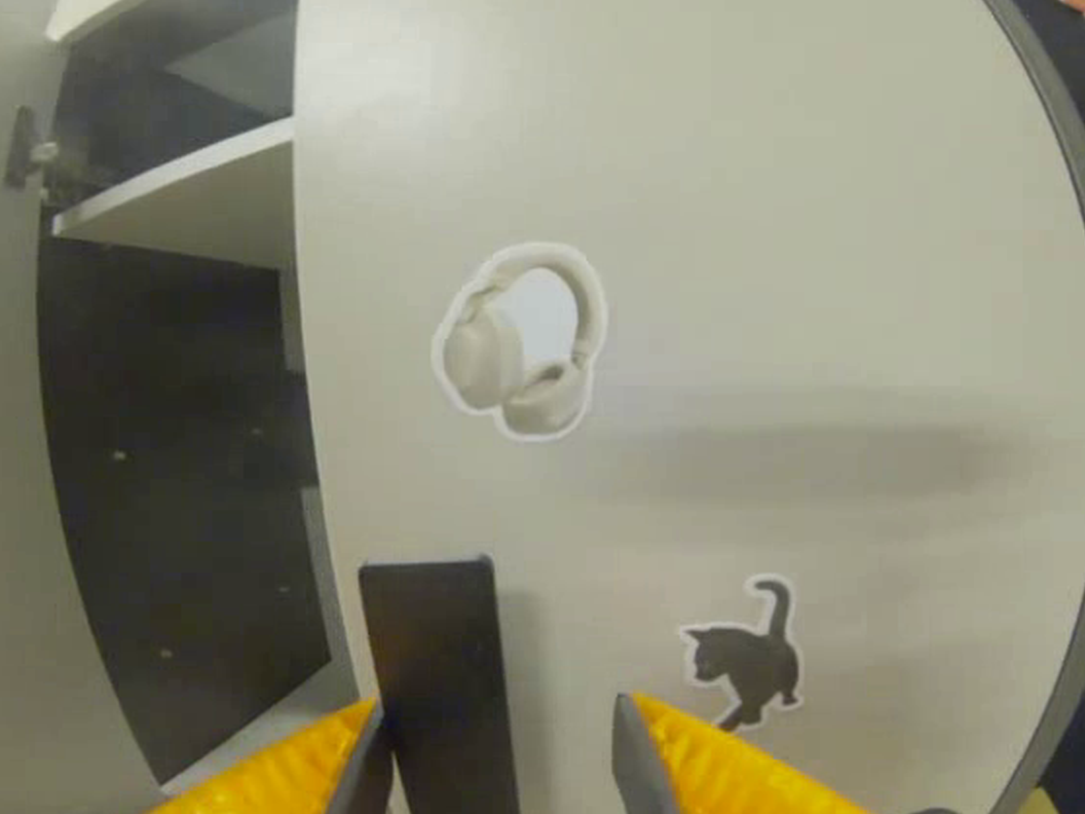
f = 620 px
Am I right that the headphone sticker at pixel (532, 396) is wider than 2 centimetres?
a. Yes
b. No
a
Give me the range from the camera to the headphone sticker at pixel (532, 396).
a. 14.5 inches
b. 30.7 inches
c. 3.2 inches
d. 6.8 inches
d
